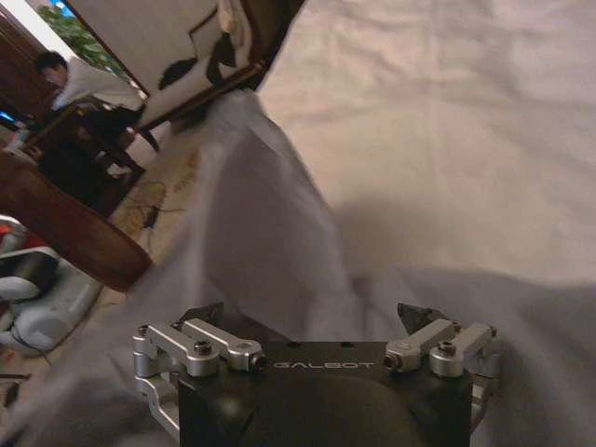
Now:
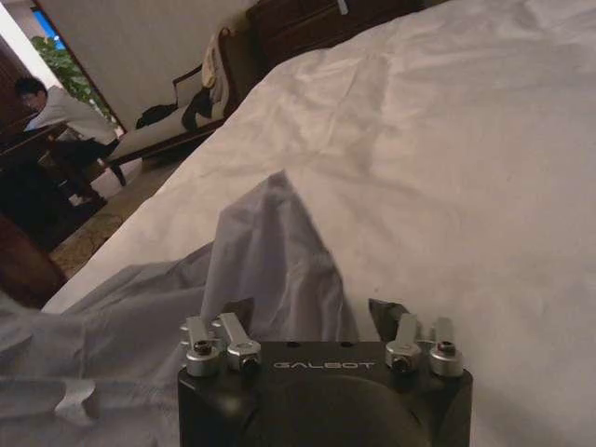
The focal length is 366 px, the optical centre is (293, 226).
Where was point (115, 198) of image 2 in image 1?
[153, 165]
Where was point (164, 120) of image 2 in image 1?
[187, 76]
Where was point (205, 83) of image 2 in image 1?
[224, 28]
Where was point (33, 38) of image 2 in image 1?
[38, 9]
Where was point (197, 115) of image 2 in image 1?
[221, 65]
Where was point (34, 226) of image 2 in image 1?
[83, 202]
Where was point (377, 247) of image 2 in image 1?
[581, 189]
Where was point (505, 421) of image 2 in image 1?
out of view
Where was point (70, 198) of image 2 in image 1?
[108, 170]
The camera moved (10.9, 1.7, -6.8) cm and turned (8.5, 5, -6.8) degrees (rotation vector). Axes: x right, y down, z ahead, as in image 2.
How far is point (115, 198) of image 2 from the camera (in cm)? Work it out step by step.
Same point in image 1: (153, 165)
Lens distortion: small
Without the rotation = (153, 165) rotated by (-8.5, -5, 6.8) degrees = (123, 200)
Disparity in x = 123 - 115 = 8 px, too small to triangulate
Depth ~ 348.7 cm
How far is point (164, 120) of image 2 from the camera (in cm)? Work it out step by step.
Same point in image 1: (187, 76)
Lens distortion: small
Without the rotation = (187, 76) rotated by (-8.5, -5, 6.8) degrees = (173, 120)
Disparity in x = 173 - 164 = 9 px, too small to triangulate
Depth ~ 331.1 cm
